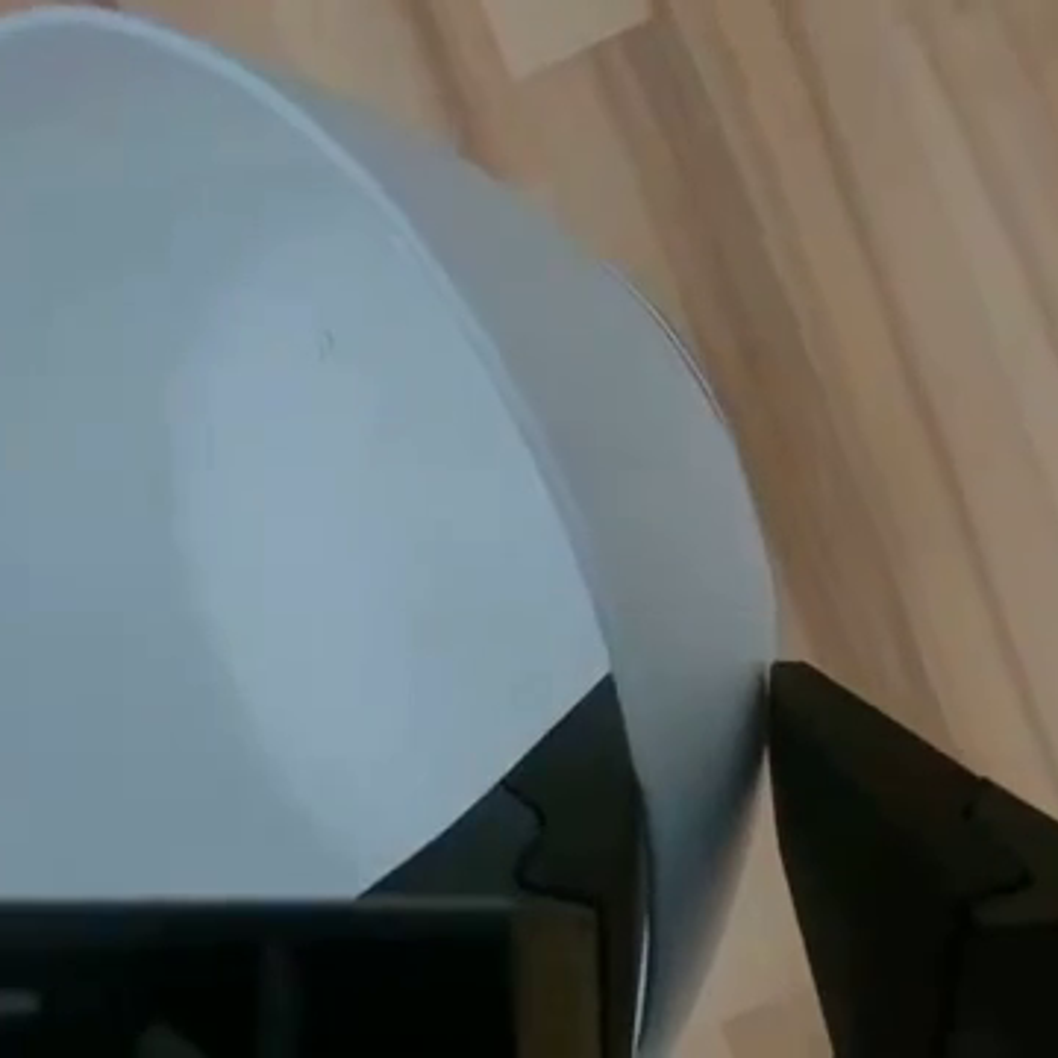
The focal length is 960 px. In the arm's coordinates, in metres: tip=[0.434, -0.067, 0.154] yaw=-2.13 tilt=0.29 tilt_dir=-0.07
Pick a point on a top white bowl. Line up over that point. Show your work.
Top white bowl: pixel (230, 504)
Where the gripper would land: (726, 698)
Gap right in the picture ≈ -0.085 m
Gap up in the picture ≈ 0.019 m
Picture right, in the arm's axes = (cos(yaw), sin(yaw)) = (cos(-2.13), sin(-2.13)) = (-0.531, -0.848)
Picture up, in the arm's axes = (-sin(yaw), cos(yaw)) = (0.848, -0.531)
Move = gap right * picture right + gap up * picture up = -0.085 * (-0.531, -0.848) + 0.019 * (0.848, -0.531) = (0.061, 0.062) m
New position = tip + move = (0.434, -0.067) + (0.061, 0.062) = (0.495, -0.005) m
Length of the move = sqrt(0.061^2 + 0.062^2) = 0.087 m
Already lined up (within 0.02 m)? 0.087 >= 0.02, so no
